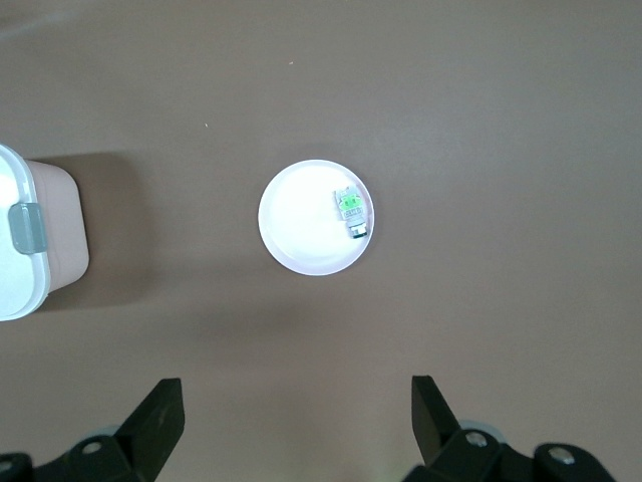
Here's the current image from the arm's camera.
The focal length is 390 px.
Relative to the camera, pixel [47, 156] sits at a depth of 25 in.
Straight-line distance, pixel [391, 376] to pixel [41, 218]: 22 in.
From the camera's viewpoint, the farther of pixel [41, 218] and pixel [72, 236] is pixel [72, 236].
